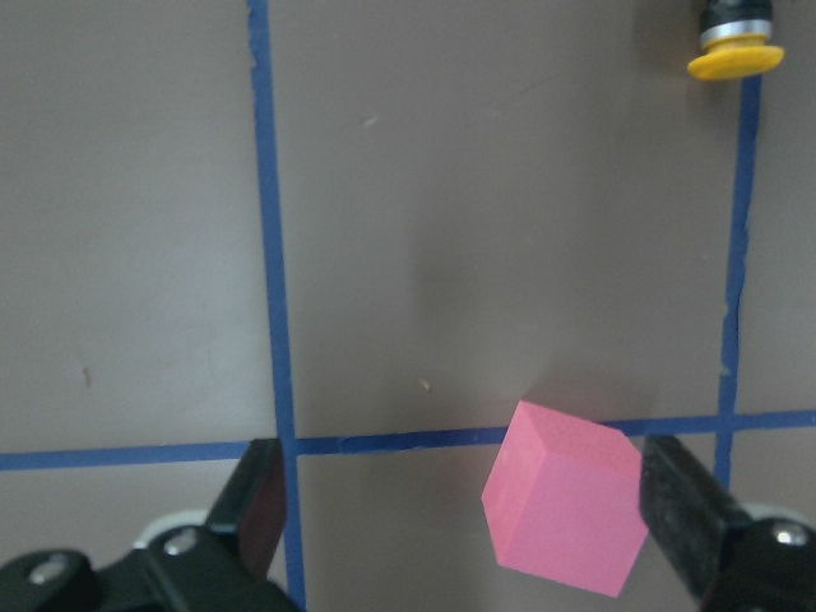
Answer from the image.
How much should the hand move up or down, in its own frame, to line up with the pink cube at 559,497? 6.7cm down
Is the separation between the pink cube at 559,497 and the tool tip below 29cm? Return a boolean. True
